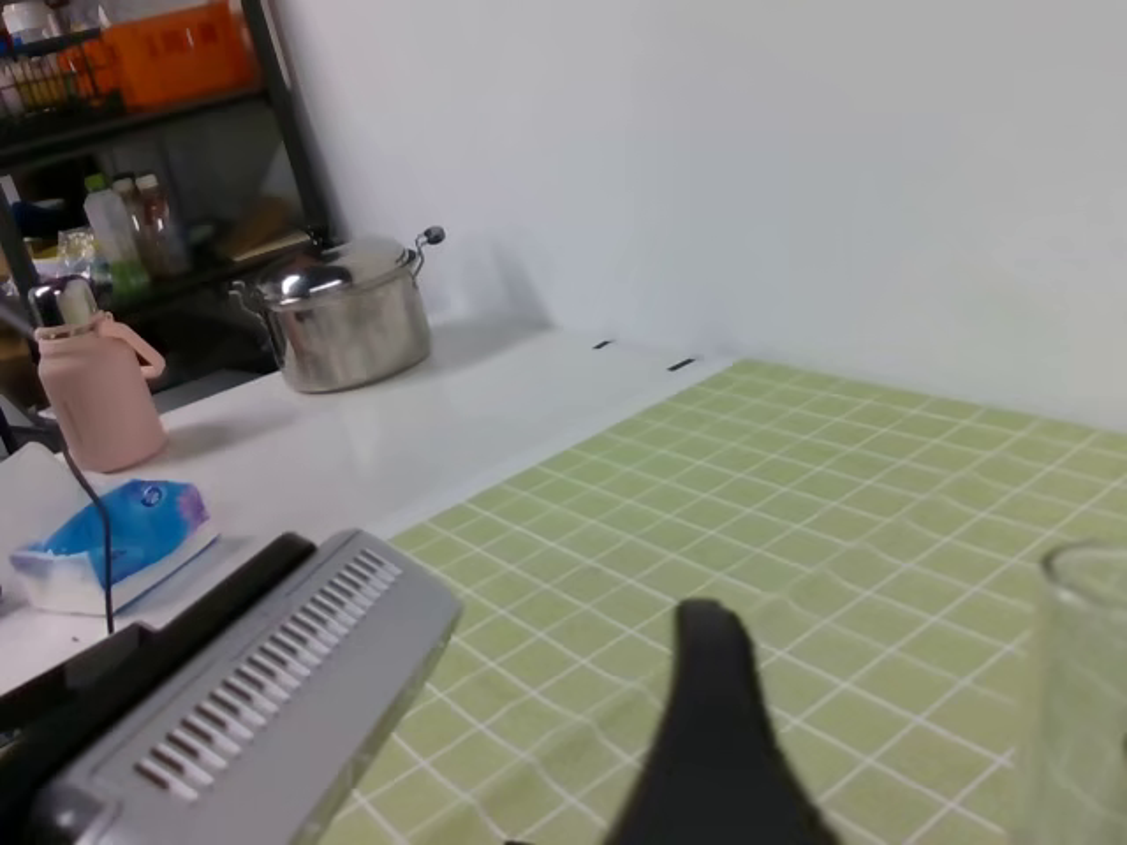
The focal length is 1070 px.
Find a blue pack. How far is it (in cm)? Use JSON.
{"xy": [125, 537], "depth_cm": 91.5}
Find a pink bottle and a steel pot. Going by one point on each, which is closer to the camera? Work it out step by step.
Pink bottle: at (97, 388), depth ≈ 120.1 cm
Steel pot: at (353, 317), depth ≈ 132.1 cm
Compare the depths: 120.1 < 132.1
Answer: pink bottle
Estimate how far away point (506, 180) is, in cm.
138.4
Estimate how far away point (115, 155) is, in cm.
223.8
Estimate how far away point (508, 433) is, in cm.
107.0
